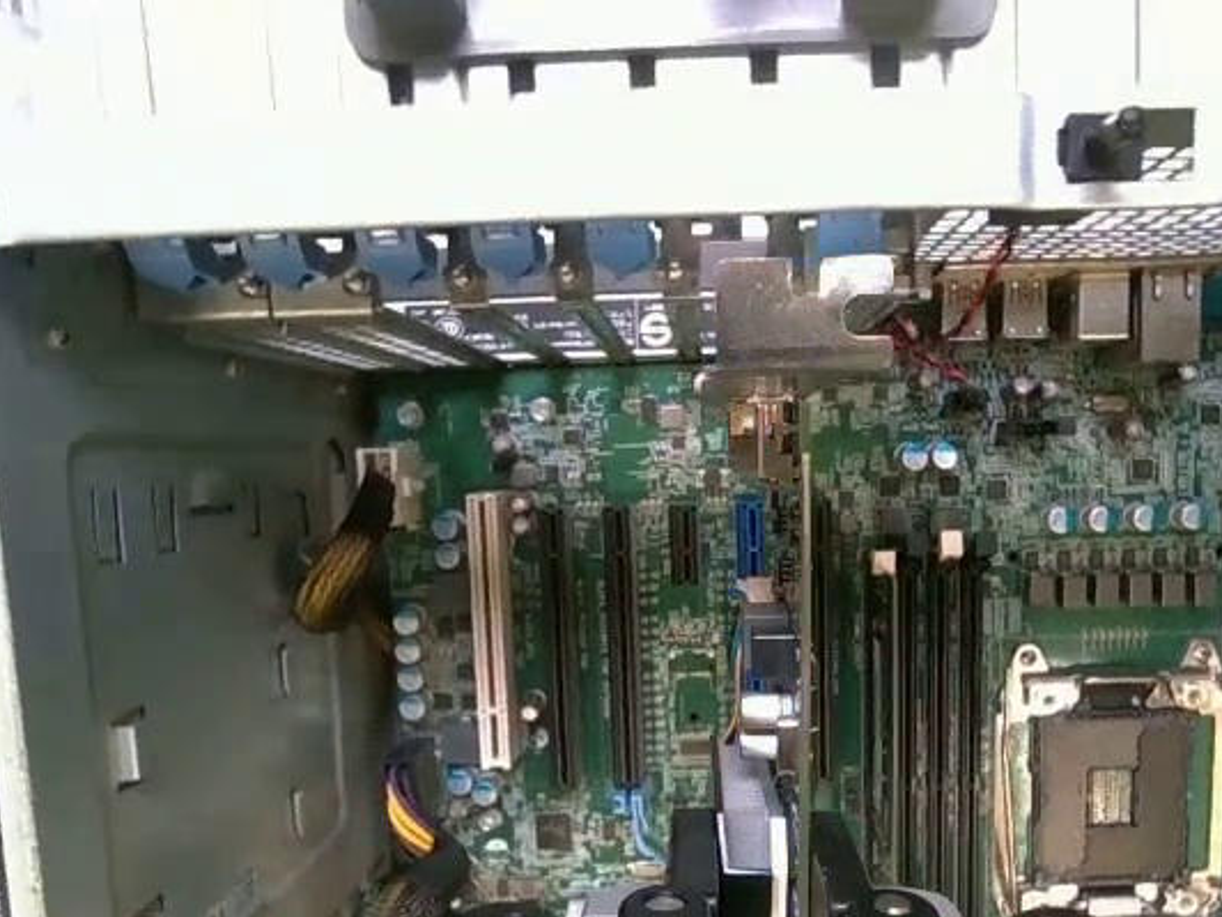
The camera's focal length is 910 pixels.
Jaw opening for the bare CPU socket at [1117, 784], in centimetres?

About 4.9 centimetres, judging by the image.

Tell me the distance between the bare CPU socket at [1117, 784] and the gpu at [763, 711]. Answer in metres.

My estimate is 0.199 metres.

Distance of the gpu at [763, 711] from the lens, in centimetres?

14.5 centimetres from the camera.

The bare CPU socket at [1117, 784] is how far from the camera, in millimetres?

Somewhere near 291 millimetres.

